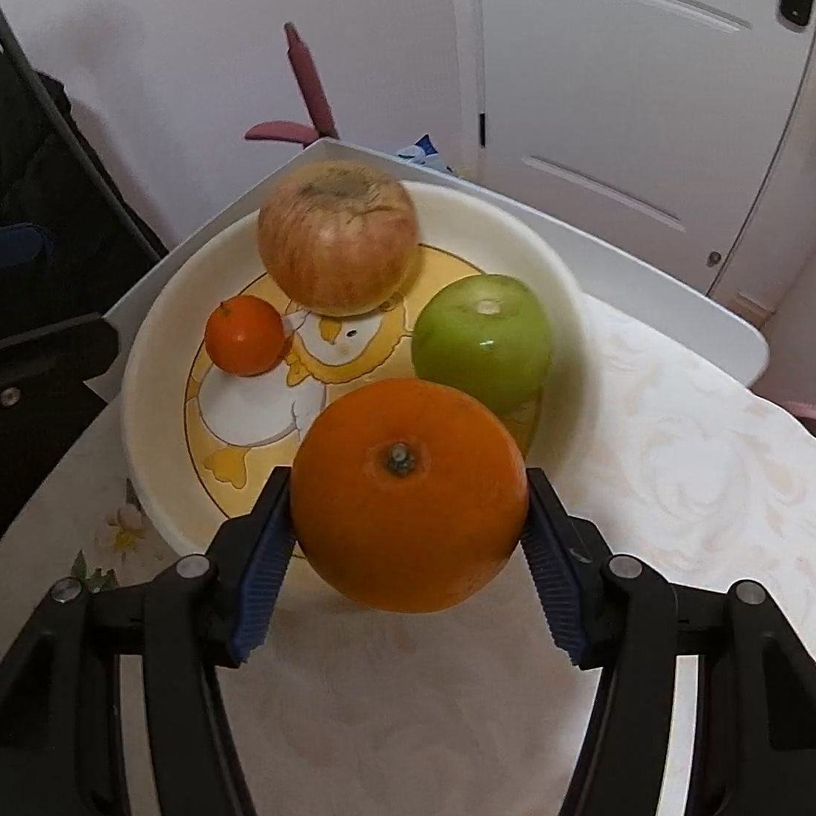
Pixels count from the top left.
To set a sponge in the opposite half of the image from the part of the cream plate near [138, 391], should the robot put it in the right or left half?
right

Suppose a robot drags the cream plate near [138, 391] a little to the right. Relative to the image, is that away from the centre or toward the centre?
toward the centre

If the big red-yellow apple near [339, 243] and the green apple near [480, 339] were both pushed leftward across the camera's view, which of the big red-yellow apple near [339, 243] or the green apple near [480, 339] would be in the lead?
the big red-yellow apple

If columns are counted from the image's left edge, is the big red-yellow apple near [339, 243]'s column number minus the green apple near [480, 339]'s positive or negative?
negative

